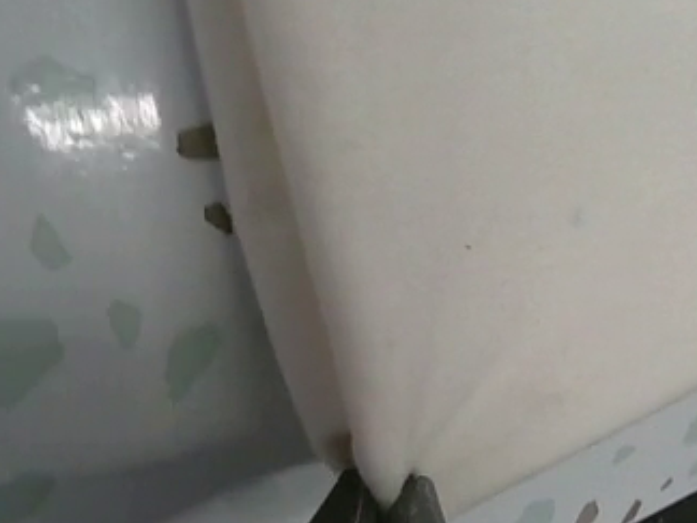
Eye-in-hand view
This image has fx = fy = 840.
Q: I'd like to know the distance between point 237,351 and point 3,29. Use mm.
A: 60 millimeters
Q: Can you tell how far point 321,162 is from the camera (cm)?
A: 13.0 centimeters
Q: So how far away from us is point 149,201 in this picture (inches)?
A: 5.1 inches
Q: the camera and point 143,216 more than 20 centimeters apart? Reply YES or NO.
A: NO
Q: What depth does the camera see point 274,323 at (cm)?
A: 14.1 centimeters
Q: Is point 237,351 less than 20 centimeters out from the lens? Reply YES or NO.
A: YES
